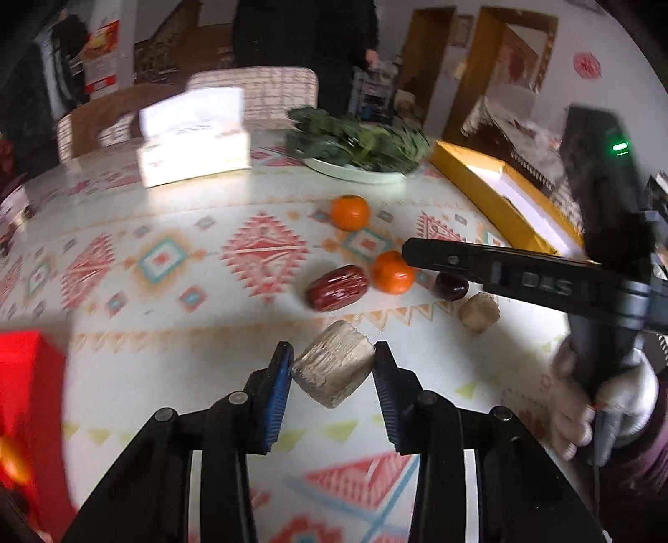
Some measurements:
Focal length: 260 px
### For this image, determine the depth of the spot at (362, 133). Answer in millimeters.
295 millimeters.

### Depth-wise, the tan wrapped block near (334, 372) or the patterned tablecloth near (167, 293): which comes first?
The tan wrapped block.

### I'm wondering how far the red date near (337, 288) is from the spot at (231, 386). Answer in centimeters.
9 centimeters.

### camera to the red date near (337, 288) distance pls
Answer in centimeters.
17 centimeters.

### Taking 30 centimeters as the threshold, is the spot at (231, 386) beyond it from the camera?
No.

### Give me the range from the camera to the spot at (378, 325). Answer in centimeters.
18 centimeters.

